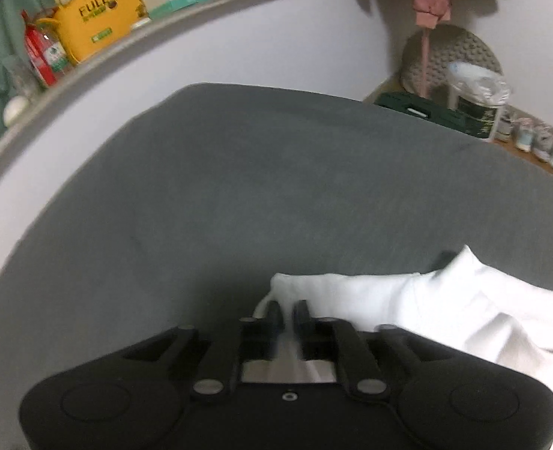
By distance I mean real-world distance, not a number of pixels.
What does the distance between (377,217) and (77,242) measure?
32.1 centimetres

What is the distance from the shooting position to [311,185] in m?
0.229

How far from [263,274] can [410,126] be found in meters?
0.206

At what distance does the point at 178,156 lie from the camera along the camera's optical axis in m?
0.316

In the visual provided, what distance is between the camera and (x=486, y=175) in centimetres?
18.8

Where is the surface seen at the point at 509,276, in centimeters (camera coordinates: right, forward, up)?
(15.3, 13.4, -3.1)

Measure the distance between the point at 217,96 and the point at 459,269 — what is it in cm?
40.9

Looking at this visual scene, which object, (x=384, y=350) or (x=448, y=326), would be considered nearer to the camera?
(x=384, y=350)

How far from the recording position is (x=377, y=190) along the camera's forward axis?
0.208m

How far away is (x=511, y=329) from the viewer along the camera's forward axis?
10.1cm

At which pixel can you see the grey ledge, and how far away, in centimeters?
(98,70), 40.5 centimeters

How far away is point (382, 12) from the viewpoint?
1.021m

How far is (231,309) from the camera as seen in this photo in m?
0.178

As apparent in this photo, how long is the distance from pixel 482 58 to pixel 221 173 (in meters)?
1.569

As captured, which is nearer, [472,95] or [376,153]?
[376,153]

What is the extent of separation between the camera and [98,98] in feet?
1.427

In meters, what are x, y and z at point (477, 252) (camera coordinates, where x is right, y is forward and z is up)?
(0.136, 0.152, -0.016)

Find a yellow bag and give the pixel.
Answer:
(95, 24)

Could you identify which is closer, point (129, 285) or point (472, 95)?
point (129, 285)
